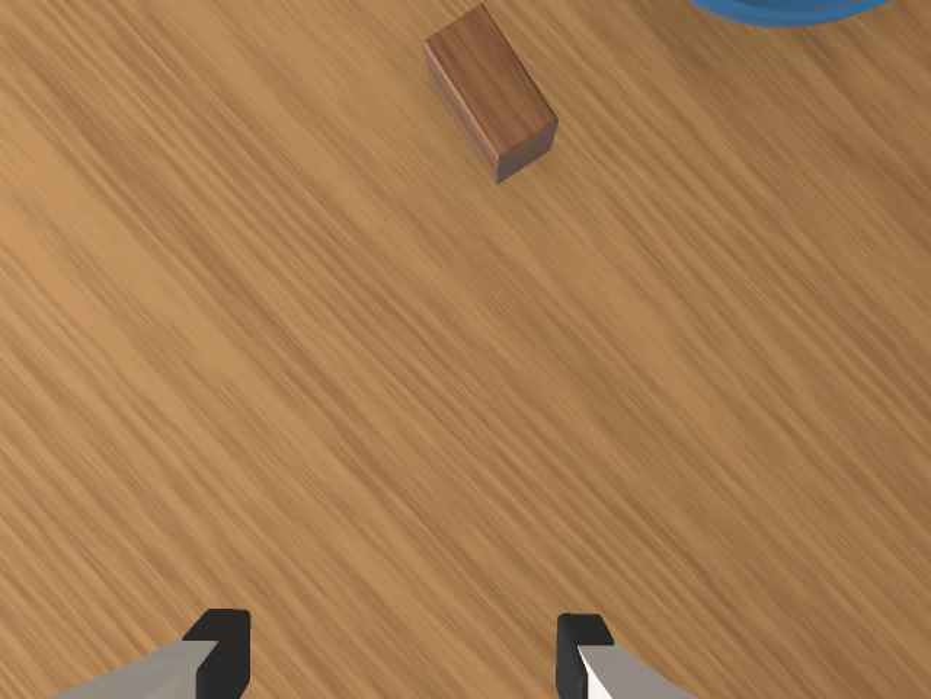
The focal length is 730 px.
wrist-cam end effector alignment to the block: Right: 1.0 in, then up: 6.3 in
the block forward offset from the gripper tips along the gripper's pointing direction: 4.8 in
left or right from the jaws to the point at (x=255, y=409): Left
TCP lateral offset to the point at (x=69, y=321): Left: 6.4 in
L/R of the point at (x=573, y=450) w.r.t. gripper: Right
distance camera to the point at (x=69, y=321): 12.9 in
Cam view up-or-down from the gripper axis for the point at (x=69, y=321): Up
